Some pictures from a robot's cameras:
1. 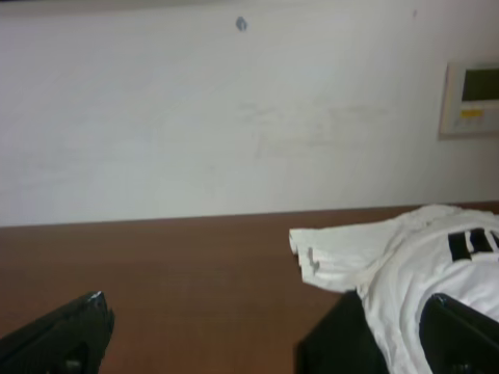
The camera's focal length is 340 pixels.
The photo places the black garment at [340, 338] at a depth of 33.9 centimetres.
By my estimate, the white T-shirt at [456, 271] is 39.3 centimetres from the camera.
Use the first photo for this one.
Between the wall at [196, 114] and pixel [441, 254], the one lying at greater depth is the wall at [196, 114].
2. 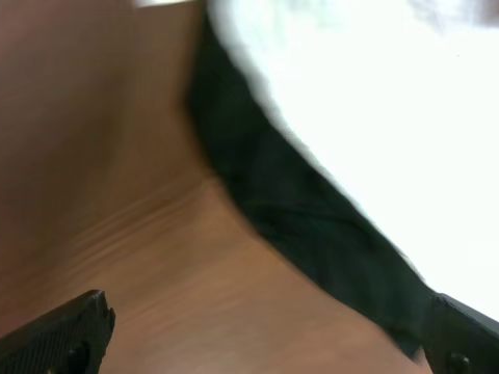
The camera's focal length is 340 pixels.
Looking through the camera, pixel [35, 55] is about 38.7 centimetres away.
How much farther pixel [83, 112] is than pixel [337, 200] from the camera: 10.4 centimetres.
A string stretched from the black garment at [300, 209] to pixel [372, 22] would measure 15.9 centimetres.
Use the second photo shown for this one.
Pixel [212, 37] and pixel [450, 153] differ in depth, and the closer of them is pixel [450, 153].
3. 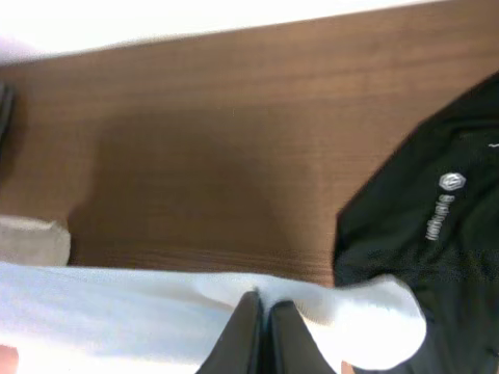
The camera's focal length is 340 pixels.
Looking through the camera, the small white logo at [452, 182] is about 41.3 centimetres away.
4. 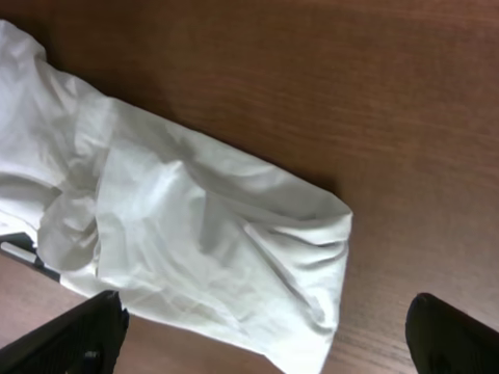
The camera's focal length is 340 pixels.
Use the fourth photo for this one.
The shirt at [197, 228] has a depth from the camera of 25.8 centimetres.
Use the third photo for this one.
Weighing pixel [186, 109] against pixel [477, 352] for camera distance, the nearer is pixel [477, 352].
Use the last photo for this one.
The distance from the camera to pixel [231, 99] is 27.4 centimetres.
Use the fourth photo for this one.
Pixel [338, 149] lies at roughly 25.6 centimetres from the camera.
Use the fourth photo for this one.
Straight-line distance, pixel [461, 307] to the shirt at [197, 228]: 20.9 centimetres.
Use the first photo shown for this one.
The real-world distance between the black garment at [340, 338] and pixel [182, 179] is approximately 40.4 centimetres.
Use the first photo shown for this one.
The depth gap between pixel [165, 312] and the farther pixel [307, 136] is 18.9 centimetres.
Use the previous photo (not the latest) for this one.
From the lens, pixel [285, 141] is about 51.1 centimetres away.
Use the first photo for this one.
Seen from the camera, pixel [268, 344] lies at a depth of 35.2 centimetres.
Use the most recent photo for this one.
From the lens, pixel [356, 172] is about 25.5 centimetres away.
